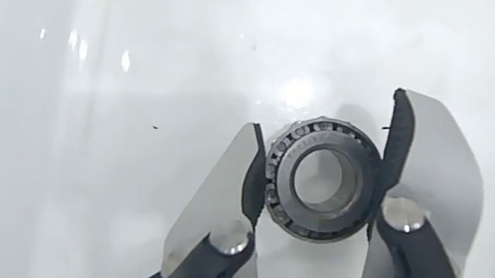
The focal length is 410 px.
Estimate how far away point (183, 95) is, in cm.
13.4
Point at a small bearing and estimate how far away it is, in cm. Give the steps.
Location: (349, 207)
Opposite edges: (323, 117), (323, 242)
Apparent span = 242 - 117 = 125 px
Real span ≈ 3.8 cm
Distance from the camera = focal length × real span / apparent span = 410 × 3.8 / 125 = 12.5 cm
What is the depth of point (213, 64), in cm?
13.5
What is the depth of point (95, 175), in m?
0.132
